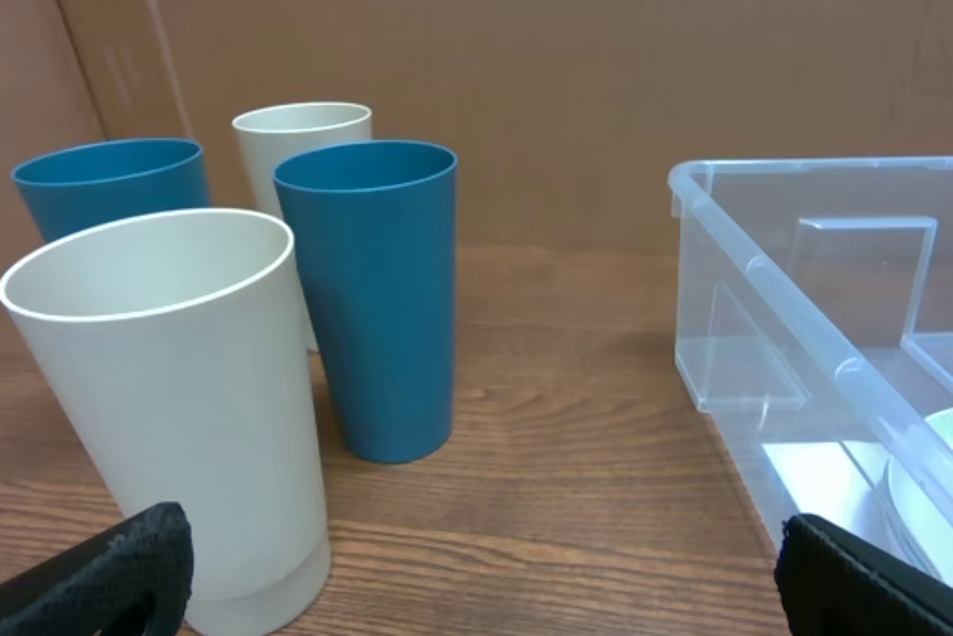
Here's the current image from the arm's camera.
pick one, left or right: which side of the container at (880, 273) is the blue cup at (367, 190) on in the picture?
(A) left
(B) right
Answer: (A)
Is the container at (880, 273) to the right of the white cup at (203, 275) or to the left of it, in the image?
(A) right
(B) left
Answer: (A)
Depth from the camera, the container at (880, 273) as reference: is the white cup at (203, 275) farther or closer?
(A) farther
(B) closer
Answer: (B)
